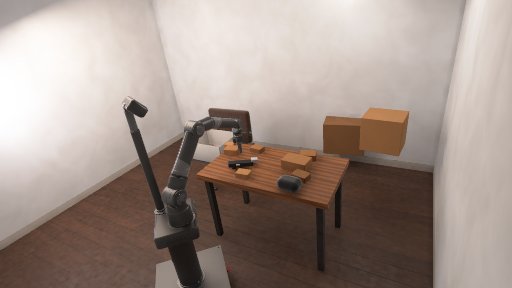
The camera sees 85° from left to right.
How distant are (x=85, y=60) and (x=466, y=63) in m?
3.865

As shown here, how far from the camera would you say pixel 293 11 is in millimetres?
3225

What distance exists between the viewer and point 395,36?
9.356 ft

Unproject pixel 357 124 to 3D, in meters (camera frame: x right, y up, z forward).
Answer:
(1.174, 0.226, 3.251)

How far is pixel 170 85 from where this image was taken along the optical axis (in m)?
4.645

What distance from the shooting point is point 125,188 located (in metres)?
3.719

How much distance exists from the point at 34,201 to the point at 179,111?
94.92 inches

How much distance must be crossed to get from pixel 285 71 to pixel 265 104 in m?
0.576

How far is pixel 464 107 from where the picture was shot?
180.4 cm

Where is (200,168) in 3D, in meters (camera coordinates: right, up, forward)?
(-0.783, -0.346, 3.966)

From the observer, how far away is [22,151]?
297.9cm

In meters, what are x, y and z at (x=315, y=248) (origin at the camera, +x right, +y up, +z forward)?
(0.523, -0.918, 2.470)

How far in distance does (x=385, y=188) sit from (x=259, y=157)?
1538 mm

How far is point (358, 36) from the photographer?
3.015 m

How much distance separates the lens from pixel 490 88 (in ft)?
4.023

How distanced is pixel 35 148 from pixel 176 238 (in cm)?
246.0

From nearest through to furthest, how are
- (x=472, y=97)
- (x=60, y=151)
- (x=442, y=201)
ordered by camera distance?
1. (x=472, y=97)
2. (x=442, y=201)
3. (x=60, y=151)

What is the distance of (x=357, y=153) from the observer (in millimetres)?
3381

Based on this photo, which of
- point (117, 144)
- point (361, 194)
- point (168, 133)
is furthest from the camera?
point (168, 133)

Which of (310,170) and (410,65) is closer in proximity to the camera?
(310,170)

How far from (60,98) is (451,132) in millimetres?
3955

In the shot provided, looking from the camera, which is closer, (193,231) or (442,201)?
(193,231)

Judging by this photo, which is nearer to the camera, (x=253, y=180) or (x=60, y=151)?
(x=253, y=180)
